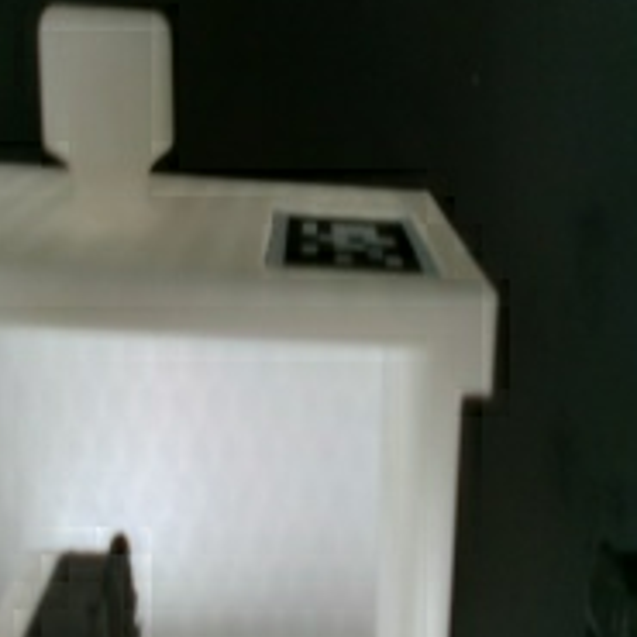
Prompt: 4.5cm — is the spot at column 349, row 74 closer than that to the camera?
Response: nope

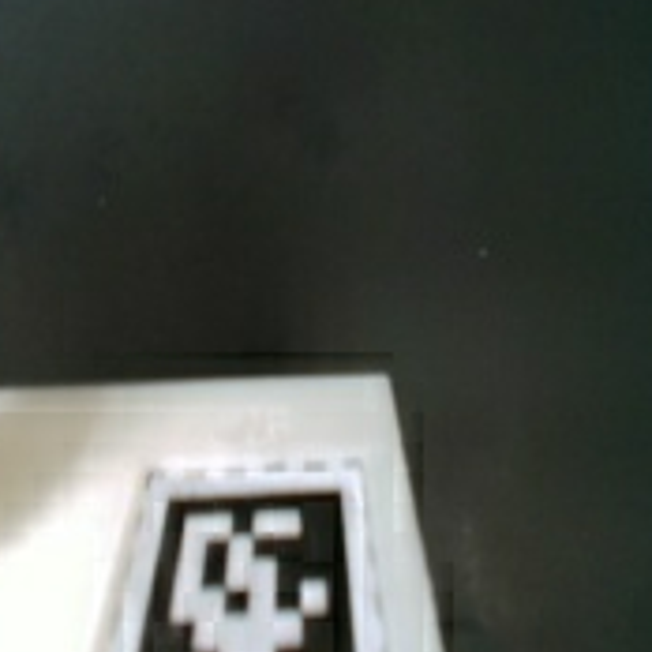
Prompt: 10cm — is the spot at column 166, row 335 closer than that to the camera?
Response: nope

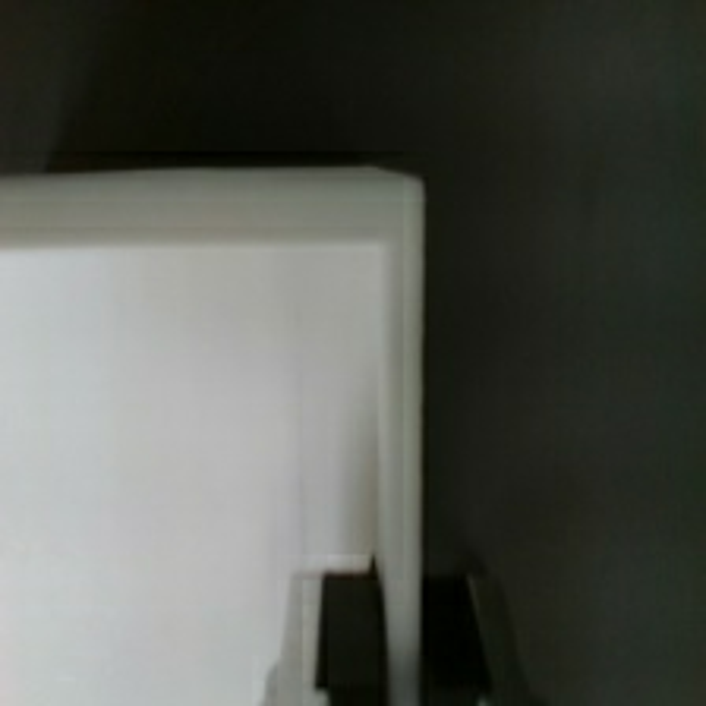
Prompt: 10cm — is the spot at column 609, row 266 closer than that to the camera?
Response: nope

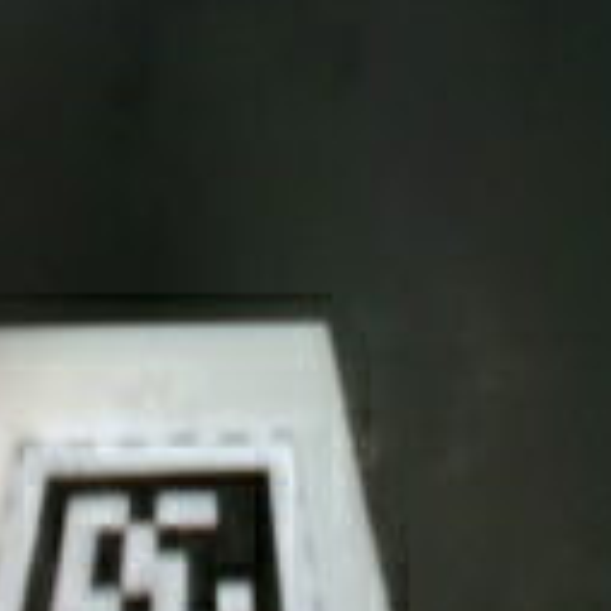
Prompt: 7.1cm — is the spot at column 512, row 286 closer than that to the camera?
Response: nope

